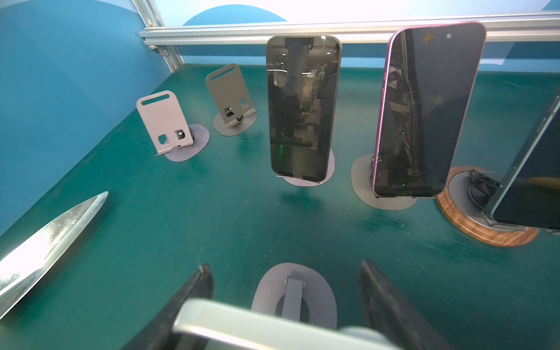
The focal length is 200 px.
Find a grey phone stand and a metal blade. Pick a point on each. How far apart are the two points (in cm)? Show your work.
Grey phone stand: at (236, 117), depth ~ 33.8 cm
Metal blade: at (51, 241), depth ~ 24.9 cm
Difference across the image ~ 27.0 cm
Depth difference = 33.8 - 24.9 = 8.9 cm
Straight-line distance = sqrt(difference across the image**2 + depth difference**2) = sqrt(27.0**2 + 8.9**2) = 28.4 cm
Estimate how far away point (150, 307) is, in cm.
21.1
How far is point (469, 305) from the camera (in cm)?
17.9
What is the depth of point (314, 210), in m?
0.252
